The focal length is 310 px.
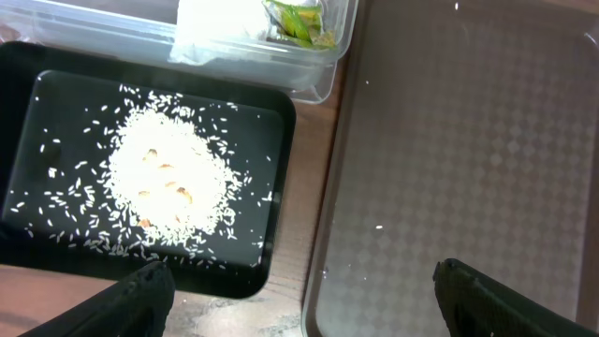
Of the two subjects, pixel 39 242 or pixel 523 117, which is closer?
pixel 39 242

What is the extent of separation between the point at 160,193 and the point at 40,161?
12.1 cm

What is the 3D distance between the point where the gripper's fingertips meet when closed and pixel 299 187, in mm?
214

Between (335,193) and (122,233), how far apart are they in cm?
21.2

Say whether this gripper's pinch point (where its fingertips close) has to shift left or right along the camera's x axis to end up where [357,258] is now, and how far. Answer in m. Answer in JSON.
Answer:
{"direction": "right", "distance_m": 0.058}

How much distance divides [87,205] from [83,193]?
0.041ft

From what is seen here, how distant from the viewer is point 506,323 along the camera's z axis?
0.06 m

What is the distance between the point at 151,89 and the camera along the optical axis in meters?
0.31

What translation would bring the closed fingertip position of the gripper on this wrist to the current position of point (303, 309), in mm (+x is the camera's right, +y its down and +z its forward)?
(3, 105, 204)

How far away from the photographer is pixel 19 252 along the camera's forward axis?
0.28 metres

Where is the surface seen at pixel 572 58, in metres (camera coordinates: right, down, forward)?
(0.303, -0.124, 0.337)

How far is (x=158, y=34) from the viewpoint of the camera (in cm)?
21.4

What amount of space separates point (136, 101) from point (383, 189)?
26.6 centimetres

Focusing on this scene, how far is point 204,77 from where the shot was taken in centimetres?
28.6

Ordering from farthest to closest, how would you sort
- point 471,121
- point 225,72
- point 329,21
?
point 471,121 → point 329,21 → point 225,72

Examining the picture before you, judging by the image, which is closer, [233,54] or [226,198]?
[233,54]

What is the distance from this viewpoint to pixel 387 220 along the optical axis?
0.31 m

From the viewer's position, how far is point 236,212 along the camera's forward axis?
301 millimetres

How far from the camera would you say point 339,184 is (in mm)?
310

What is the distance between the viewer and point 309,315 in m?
0.30

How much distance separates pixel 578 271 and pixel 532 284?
0.05m

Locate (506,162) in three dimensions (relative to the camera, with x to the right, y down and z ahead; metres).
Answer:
(0.220, -0.007, 0.323)

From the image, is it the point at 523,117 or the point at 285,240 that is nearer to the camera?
the point at 285,240

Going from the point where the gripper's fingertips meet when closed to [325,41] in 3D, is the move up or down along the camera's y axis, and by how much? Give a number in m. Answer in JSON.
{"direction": "up", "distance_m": 0.123}

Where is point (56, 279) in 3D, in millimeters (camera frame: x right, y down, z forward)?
(-233, 105, 286)

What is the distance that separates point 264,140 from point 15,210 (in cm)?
24.7

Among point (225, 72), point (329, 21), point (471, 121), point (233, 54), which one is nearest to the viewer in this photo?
point (233, 54)
